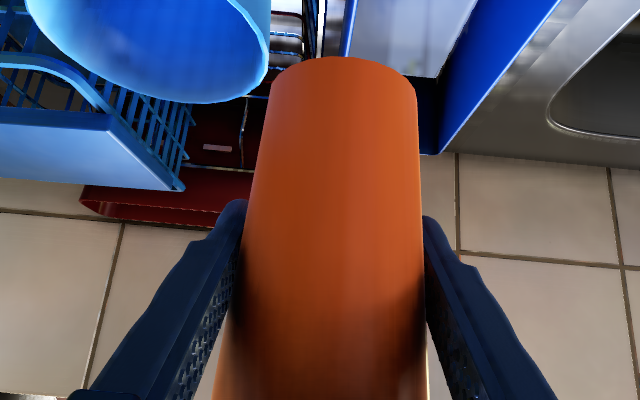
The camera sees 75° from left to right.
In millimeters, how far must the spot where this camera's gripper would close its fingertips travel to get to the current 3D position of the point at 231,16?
127

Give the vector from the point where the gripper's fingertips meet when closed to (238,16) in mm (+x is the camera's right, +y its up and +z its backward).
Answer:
(-46, 105, -45)

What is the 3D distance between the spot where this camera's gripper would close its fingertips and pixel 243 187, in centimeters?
28.8

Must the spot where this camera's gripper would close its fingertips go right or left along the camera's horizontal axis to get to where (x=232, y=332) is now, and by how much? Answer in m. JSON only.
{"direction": "left", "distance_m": 0.029}

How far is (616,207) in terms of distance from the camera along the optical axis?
544 mm

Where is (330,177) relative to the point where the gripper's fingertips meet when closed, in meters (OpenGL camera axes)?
(-0.002, 0.017, 0.049)

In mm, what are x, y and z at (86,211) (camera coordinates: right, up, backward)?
(-288, -14, -511)

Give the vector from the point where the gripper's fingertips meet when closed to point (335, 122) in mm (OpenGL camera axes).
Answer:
(0, 34, 43)

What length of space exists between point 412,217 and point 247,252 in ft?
0.167

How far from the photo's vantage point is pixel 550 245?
20.64 inches

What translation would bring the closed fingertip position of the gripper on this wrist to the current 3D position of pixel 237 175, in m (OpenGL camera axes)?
(-0.094, 0.037, -0.279)

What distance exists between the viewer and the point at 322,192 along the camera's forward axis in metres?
0.117

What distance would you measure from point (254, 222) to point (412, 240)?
4.8 cm

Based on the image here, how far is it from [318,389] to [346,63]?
0.313 ft

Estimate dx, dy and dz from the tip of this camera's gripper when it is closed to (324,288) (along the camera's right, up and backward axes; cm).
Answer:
(-0.3, -1.2, 6.0)

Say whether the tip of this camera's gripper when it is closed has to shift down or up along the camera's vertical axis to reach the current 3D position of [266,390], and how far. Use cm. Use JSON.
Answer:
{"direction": "down", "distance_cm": 3.6}

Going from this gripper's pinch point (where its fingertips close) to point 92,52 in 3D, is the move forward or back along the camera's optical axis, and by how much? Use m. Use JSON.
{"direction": "forward", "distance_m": 0.021}

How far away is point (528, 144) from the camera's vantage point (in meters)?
0.517

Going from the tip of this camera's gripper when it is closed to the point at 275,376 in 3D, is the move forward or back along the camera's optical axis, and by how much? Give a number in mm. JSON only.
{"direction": "back", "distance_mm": 66}

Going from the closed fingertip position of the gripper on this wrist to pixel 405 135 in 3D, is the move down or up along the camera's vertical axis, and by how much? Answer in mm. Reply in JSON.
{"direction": "up", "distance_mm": 31}
